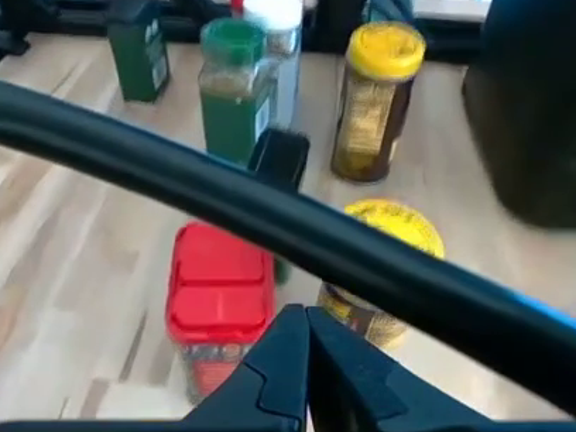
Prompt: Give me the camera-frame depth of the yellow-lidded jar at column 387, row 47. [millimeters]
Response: 293 millimeters

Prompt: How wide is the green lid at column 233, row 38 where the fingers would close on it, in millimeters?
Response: 42 millimeters

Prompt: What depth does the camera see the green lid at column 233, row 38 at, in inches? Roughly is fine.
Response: 12 inches

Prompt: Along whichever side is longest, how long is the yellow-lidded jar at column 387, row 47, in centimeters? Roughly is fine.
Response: 11 centimeters

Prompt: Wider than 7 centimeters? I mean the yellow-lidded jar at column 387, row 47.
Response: No

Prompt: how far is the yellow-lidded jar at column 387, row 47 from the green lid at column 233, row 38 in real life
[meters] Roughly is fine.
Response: 0.10 meters

